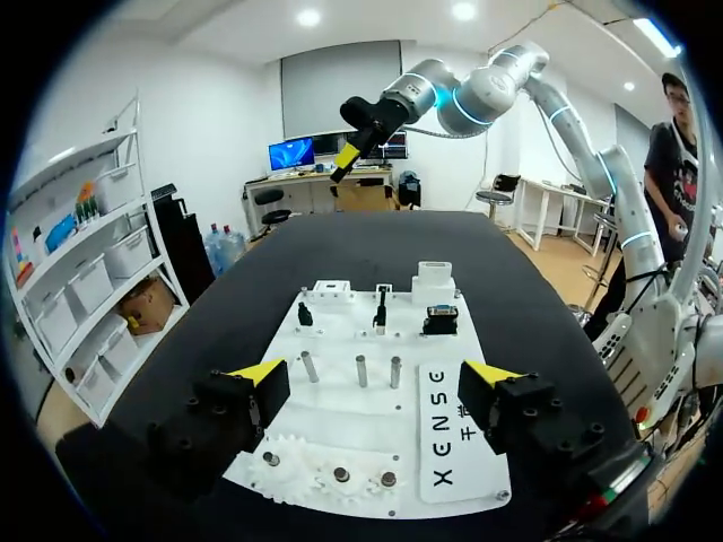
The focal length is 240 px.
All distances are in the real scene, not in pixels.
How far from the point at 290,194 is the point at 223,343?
3.13 meters

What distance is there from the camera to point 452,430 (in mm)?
165

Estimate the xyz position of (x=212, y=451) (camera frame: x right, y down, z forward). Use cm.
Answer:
(-4.8, 5.3, 4.5)

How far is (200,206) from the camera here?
1.78 meters

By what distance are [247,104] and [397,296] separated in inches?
123.83

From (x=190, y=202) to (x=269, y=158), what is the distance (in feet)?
4.70

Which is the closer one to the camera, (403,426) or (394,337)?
(403,426)

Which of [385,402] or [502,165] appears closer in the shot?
[385,402]

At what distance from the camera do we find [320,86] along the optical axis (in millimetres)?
2503

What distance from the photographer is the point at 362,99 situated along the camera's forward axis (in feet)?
1.16

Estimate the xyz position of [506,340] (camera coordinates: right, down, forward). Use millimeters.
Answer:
(168, 81, 257)

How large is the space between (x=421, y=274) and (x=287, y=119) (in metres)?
3.60

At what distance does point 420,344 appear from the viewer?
0.26 meters

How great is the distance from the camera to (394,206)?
172.2 cm

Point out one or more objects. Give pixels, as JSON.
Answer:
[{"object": "connectors", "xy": [381, 311]}]

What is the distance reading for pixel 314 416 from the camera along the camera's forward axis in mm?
186

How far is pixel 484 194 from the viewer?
211.7 centimetres

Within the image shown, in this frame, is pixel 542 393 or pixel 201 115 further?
pixel 201 115
